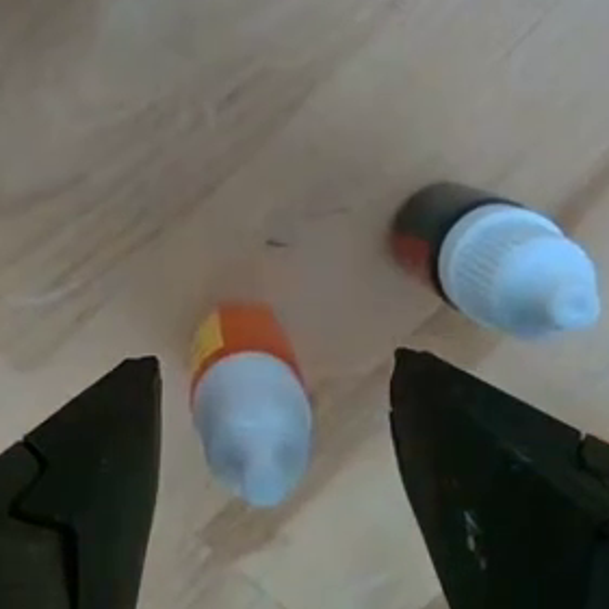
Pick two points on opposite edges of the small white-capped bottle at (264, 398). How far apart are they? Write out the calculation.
Real size ≈ 1.6 cm
Endpoints: (196, 420), (304, 386)
Apparent size = √((304 - 196)² + (420 - 386)²) = 113 px
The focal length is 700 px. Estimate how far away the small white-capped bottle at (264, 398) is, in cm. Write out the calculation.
Distance from the camera = focal length × real size / apparent size = 700 × 1.6 / 113 = 9.9 cm
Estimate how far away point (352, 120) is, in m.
0.124
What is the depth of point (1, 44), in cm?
11.9
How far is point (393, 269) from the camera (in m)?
0.130
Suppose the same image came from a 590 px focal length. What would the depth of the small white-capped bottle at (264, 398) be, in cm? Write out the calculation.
Distance from the camera = focal length × real size / apparent size = 590 × 1.6 / 113 = 8.4 cm
